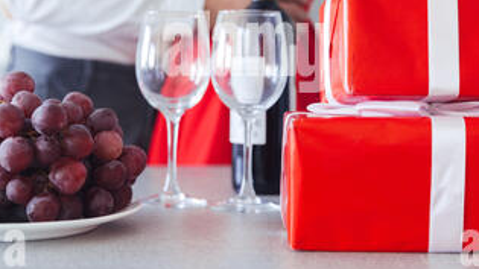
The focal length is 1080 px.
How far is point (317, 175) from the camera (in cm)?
101.1
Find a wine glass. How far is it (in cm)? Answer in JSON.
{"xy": [248, 81], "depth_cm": 114.4}
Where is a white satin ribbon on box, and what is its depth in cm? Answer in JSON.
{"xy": [440, 152], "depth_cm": 99.9}
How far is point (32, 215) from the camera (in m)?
1.009
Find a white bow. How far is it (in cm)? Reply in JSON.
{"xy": [429, 110], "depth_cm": 105.3}
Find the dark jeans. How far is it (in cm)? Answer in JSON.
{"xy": [93, 85], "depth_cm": 210.9}
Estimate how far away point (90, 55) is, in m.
2.087
